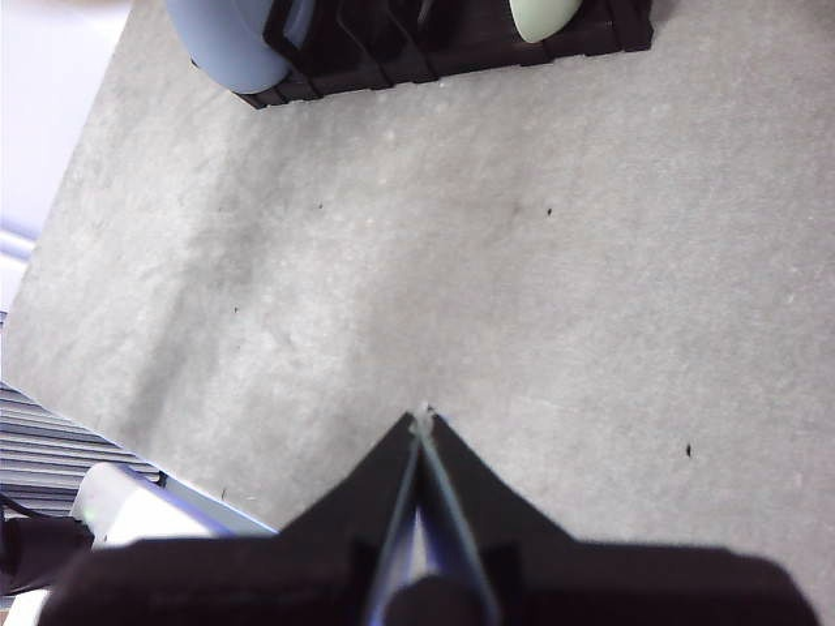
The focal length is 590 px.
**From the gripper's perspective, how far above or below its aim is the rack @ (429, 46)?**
Up 3.9 inches.

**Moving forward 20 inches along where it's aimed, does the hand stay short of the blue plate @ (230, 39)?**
Nope.

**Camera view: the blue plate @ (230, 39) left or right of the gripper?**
Left.

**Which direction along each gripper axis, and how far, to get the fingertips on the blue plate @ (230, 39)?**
Left 6.2 inches / up 4.1 inches / forward 15.9 inches.

